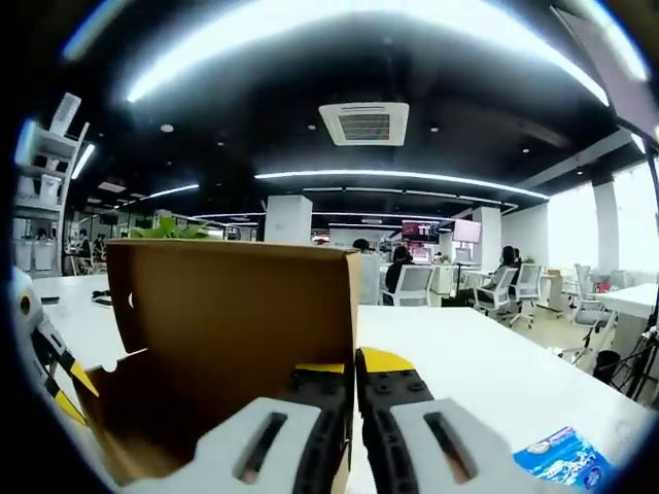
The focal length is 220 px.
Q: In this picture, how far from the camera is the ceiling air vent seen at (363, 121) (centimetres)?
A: Around 217.7 cm.
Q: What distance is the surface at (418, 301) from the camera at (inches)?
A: 94.2 in or so.
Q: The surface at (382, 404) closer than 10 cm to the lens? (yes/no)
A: yes
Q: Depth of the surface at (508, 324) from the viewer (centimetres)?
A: Maybe 263.8 cm.
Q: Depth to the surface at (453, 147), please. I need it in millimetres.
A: Roughly 2809 mm from the viewpoint.
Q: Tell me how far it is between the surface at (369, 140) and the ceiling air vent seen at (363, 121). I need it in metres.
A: approx 0.438 m
